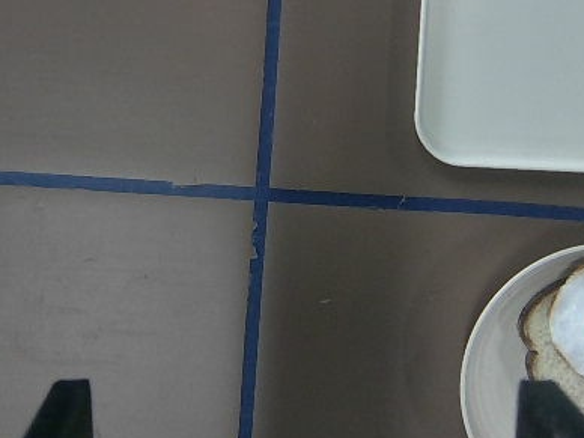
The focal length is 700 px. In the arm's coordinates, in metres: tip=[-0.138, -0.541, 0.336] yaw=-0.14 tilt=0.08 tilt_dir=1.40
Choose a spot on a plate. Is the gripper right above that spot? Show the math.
Plate: at (492, 366)
Going straight down, the gripper lands at: (261, 216)
Error right in the picture ≈ 0.164 m
Error up in the picture ≈ -0.109 m
Picture right, in the arm's axes = (cos(yaw), sin(yaw)) = (cos(-0.14), sin(-0.14)) = (0.990, -0.140)
Picture up, in the arm's axes = (-sin(yaw), cos(yaw)) = (0.140, 0.990)
Move = error right × picture right + error up × picture up = 0.164 × (0.990, -0.140) + (-0.109) × (0.140, 0.990) = (0.147, -0.131) m
Target = tip + move = (-0.138, -0.541) + (0.147, -0.131) = (0.009, -0.672) m
Length of the move = √(0.147² + (-0.131)²) = 0.197 m
Lined up (within 0.02 m)? 0.197 ≥ 0.02, so no
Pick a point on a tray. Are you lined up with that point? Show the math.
Tray: at (569, 39)
Going straight down, the gripper lands at: (261, 216)
Error right in the picture ≈ 0.221 m
Error up in the picture ≈ 0.124 m
Picture right, in the arm's axes = (cos(yaw), sin(yaw)) = (cos(-0.14), sin(-0.14)) = (0.990, -0.140)
Picture up, in the arm's axes = (-sin(yaw), cos(yaw)) = (0.140, 0.990)
Move = error right × picture right + error up × picture up = 0.221 × (0.990, -0.140) + 0.124 × (0.140, 0.990) = (0.236, 0.092) m
Target = tip + move = (-0.138, -0.541) + (0.236, 0.092) = (0.098, -0.449) m
Length of the move = √(0.236² + 0.092²) = 0.253 m
Lined up (within 0.02 m)? 0.253 ≥ 0.02, so no
